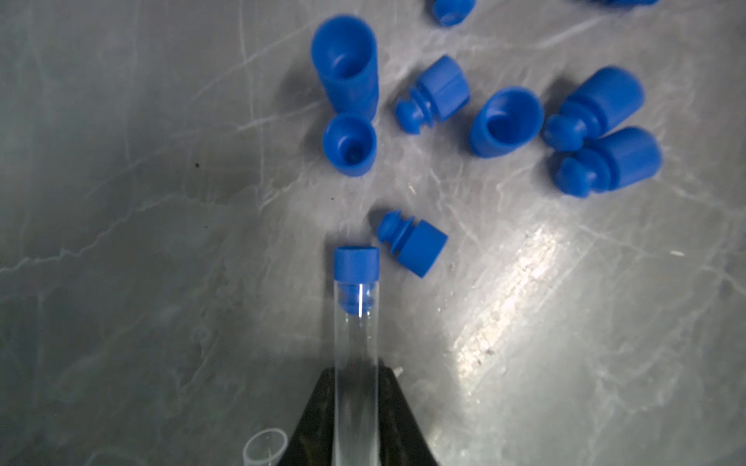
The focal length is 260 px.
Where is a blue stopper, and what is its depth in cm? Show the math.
Position in the image: (418, 243)
Edges: (381, 221), (436, 258)
Size in the image = sqrt((436 - 381)**2 + (258 - 221)**2) = 66 px
Real size ~ 2.0 cm
Depth = focal length * real size / size in the image = 260 * 2.0 / 66 = 7.9 cm
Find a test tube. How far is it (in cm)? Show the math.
Position in the image: (356, 259)
Edges: (335, 356), (377, 356)
Size in the image = 377 - 335 = 42 px
Real size ~ 1.5 cm
Depth = focal length * real size / size in the image = 260 * 1.5 / 42 = 9.3 cm
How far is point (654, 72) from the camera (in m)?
0.081
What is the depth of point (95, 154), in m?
0.103
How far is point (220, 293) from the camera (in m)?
0.100
